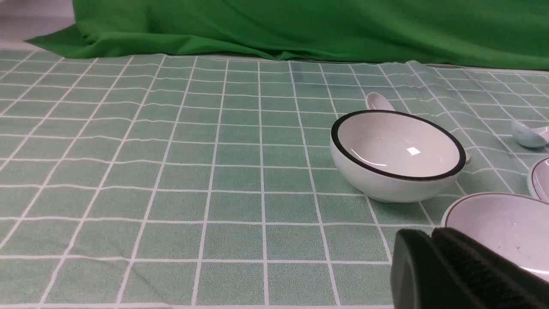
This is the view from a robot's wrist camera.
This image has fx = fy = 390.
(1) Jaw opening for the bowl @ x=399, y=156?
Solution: 4in.
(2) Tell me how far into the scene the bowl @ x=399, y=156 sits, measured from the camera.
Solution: 15in.
